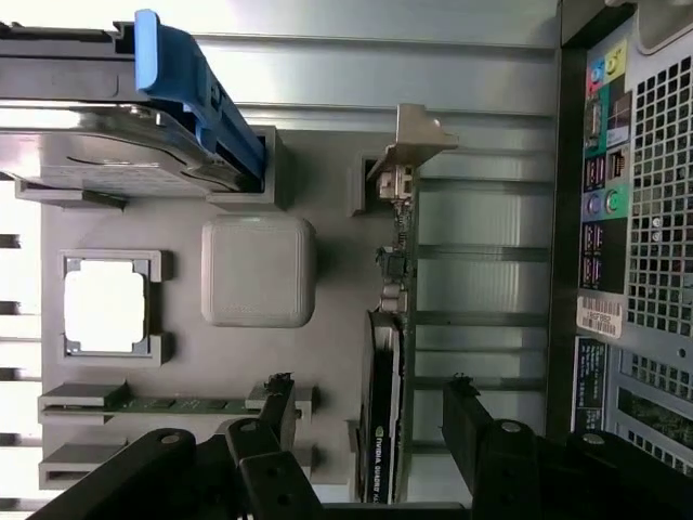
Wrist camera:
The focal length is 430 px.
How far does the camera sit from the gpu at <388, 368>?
around 17.4 cm
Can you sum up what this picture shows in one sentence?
A black robot gripper is over a grey fixture holding computer parts, including an NVIDIA graphics card, a memory stick and a processor, with a computer's port panel at the right.
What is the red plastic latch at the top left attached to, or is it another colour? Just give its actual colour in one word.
Blue
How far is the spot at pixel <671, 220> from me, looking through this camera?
around 17.5 cm
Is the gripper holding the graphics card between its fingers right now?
No, its fingers are open.
